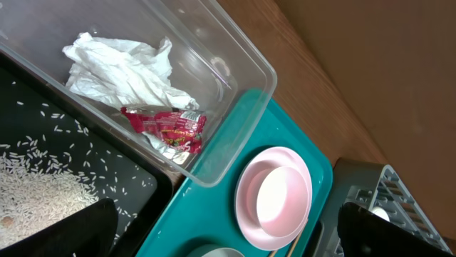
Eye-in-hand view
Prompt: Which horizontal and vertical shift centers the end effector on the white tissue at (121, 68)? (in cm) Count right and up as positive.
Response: [-13, 2]

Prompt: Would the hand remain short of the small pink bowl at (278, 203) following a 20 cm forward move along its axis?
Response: Yes

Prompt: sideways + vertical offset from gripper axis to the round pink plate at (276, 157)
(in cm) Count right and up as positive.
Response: [9, -17]

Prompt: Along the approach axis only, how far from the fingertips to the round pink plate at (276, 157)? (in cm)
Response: 30

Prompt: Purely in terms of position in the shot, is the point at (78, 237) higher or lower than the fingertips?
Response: Lower

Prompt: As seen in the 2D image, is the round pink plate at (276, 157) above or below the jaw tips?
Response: Above

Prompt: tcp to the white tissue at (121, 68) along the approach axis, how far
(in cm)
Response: 20

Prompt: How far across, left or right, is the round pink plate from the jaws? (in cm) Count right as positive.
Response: 9

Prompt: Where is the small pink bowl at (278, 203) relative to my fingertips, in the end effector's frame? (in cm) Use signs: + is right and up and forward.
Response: [9, -25, 27]

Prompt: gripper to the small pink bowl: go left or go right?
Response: right

